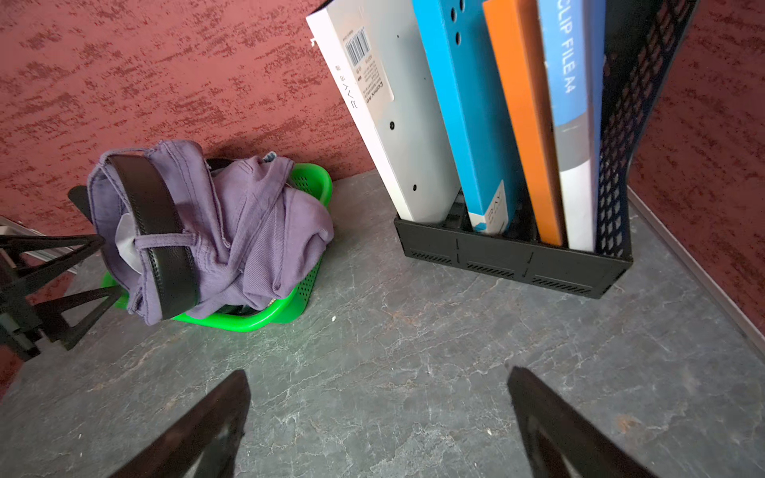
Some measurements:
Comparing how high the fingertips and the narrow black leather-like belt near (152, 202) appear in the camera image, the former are lower.
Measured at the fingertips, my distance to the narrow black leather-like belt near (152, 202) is 31 cm.
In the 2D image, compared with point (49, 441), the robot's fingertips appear higher.
